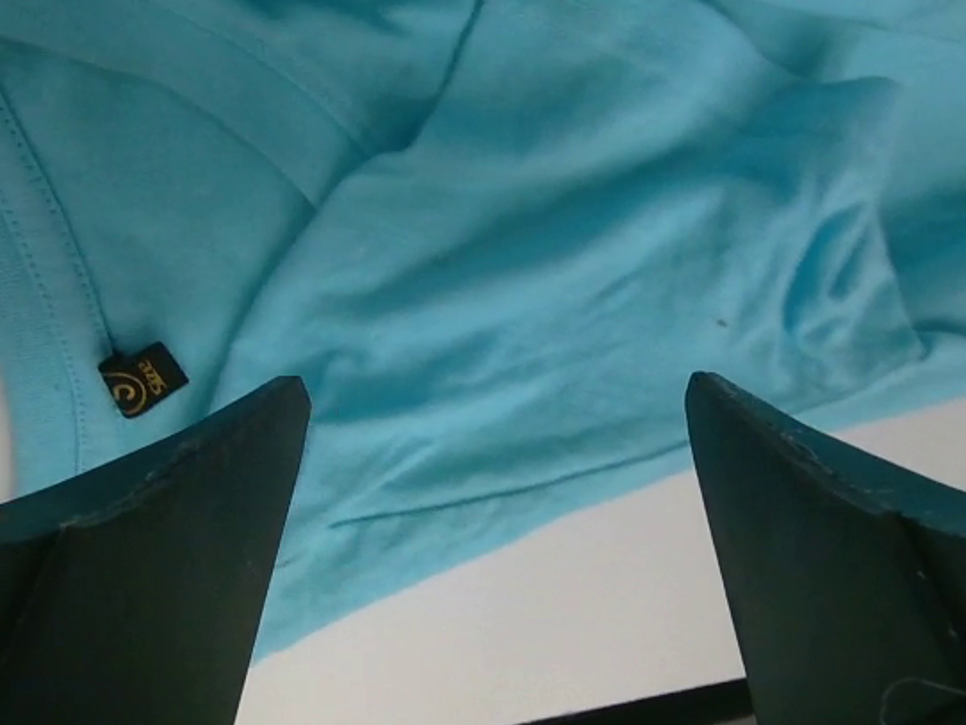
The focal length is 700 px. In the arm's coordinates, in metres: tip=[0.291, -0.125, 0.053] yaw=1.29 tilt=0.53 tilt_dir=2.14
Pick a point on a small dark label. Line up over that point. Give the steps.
Small dark label: pixel (141, 380)
Spot straight below the gripper: (436, 302)
Error right in the picture: about -0.073 m
Error up in the picture: about -0.009 m
Picture right, in the arm's axes = (cos(yaw), sin(yaw)) = (cos(1.29), sin(1.29)) = (0.277, 0.961)
Picture up, in the arm's axes = (-sin(yaw), cos(yaw)) = (-0.961, 0.277)
Move = error right * picture right + error up * picture up = -0.073 * (0.277, 0.961) + (-0.009) * (-0.961, 0.277) = (-0.012, -0.073) m
New position = tip + move = (0.291, -0.125) + (-0.012, -0.073) = (0.279, -0.198) m
Distance to move = sqrt((-0.012)^2 + (-0.073)^2) = 0.074 m
Already lined up (within 0.02 m)? 0.074 >= 0.02, so no
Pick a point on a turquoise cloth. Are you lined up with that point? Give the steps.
Turquoise cloth: pixel (492, 157)
Spot straight below the gripper: (436, 302)
Error right in the picture: about 0.018 m
Error up in the picture: about 0.036 m
Picture right, in the arm's axes = (cos(yaw), sin(yaw)) = (cos(1.29), sin(1.29)) = (0.277, 0.961)
Picture up, in the arm's axes = (-sin(yaw), cos(yaw)) = (-0.961, 0.277)
Move = error right * picture right + error up * picture up = 0.018 * (0.277, 0.961) + 0.036 * (-0.961, 0.277) = (-0.030, 0.027) m
New position = tip + move = (0.291, -0.125) + (-0.030, 0.027) = (0.261, -0.098) m
Distance to move = sqrt((-0.030)^2 + 0.027^2) = 0.040 m
Lined up (within 0.02 m)? 0.040 >= 0.02, so no
